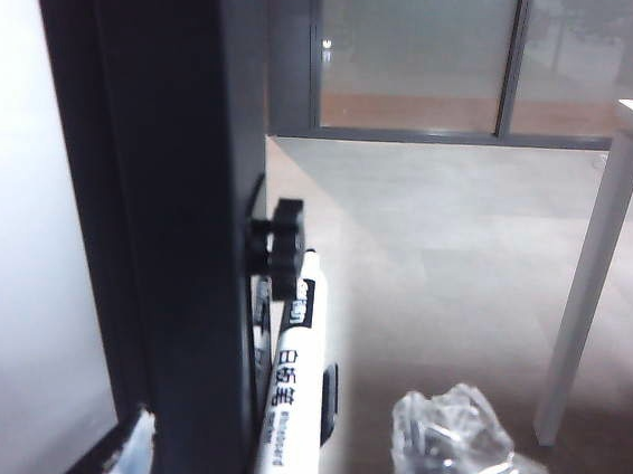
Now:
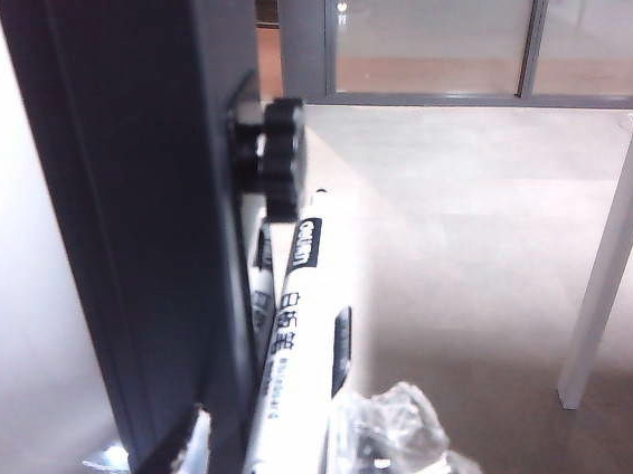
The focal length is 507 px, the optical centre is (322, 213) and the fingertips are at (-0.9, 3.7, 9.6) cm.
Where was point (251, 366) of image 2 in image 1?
[252, 414]
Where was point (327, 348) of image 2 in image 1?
[317, 402]
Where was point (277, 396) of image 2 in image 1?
[280, 445]
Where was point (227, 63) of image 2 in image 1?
[247, 168]
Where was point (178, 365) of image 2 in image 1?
[195, 415]
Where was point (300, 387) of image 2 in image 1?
[298, 437]
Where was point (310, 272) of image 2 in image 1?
[306, 332]
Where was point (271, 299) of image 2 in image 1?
[265, 353]
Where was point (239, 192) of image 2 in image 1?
[251, 273]
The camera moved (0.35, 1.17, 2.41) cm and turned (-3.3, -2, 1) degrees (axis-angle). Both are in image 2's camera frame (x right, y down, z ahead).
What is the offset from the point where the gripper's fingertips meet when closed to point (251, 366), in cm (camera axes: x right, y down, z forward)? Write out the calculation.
In image 1: (252, 414)
Lens distortion: small, but the parallax is too slight for a reliable depth
Depth ≈ 10.6 cm
Right of the camera = (x - centre x) × depth / focal length = (251 - 322) × 10.6 / 507 = -1.5 cm
Down from the camera = (y - centre y) × depth / focal length = (366 - 213) × 10.6 / 507 = 3.2 cm
From the fingertips = (right, down, depth) - fingertips = (-1.5, 3.2, 10.6) - (-0.9, 3.7, 9.6) = (-0.6, -0.5, 1.0) cm
Between the fingers? maybe
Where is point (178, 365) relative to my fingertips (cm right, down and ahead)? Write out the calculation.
In image 1: (195, 415)
Lens distortion: small
Corrected for the turn = (195, 415) rotated by (3.3, 2, -1) degrees = (219, 382)
Shift in x = 219 - 178 = 41 px
Pixels from centre = 219 - 322 = -103 px
Depth = (focal length × move right - pixels from centre × move ahead) / shift = (507 × 0.35 - (-103) × 2.41) / 41 = (177.45 - (-248.23)) / 41 = 425.68 / 41 = 10.4 cm
Right of the camera = (x - centre x) × depth / focal length = (178 - 322) × 10.4 / 507 = -3.0 cm
Down from the camera = (y - centre y) × depth / focal length = (365 - 213) × 10.4 / 507 = 3.1 cm
From the fingertips = (right, down, depth) - fingertips = (-3.0, 3.1, 10.4) - (-0.9, 3.7, 9.6) = (-2.1, -0.6, 0.8) cm
Between the fingers? maybe
